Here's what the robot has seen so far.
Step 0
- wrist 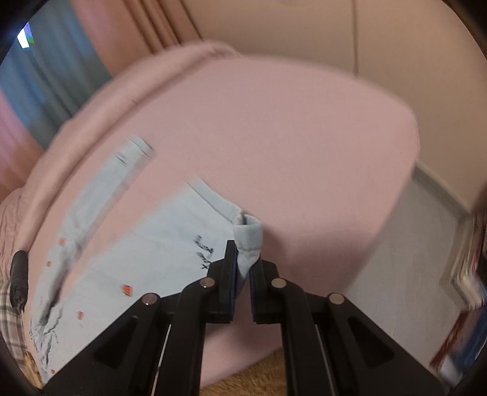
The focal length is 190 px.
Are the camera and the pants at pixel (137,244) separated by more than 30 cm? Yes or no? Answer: no
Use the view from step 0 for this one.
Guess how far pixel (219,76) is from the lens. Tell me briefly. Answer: 42.1 cm or so.
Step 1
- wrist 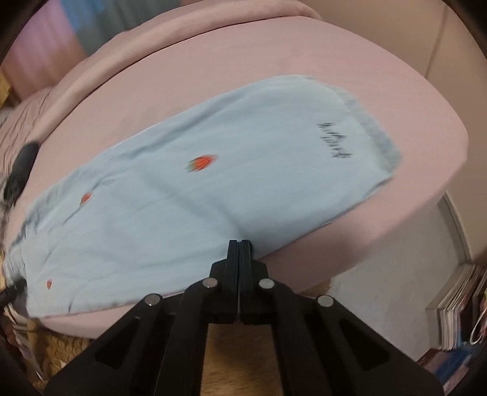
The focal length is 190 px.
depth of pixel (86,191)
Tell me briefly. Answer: 15.8 cm from the camera.
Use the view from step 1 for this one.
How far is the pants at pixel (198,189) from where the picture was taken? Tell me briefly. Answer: Its depth is about 13.5 cm.
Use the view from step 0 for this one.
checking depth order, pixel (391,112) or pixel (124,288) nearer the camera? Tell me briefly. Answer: Pixel (124,288) is nearer the lens.
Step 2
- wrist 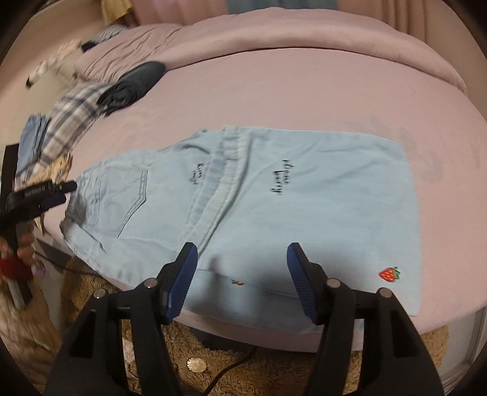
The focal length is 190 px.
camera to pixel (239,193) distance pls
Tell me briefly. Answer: It's 16.6 cm away.
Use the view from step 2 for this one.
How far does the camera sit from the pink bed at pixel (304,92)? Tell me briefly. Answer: 26.3 cm, roughly.
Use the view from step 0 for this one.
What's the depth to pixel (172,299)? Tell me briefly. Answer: It's about 6.9 cm away.
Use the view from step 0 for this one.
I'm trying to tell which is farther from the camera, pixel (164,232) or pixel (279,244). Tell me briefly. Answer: Pixel (164,232) is more distant.
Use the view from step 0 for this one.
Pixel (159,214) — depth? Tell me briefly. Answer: I'd say 21.5 cm.
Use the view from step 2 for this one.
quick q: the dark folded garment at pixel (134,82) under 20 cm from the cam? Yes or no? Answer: no
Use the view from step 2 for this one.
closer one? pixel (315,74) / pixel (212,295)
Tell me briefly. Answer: Pixel (212,295) is nearer.
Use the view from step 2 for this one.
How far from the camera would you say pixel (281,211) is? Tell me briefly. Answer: Approximately 14.9 cm.
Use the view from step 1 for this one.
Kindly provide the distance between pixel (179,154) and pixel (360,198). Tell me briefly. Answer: It's about 14.9 cm.
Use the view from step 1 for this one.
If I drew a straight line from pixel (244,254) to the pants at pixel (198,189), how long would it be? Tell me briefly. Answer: 6.2 cm or so.
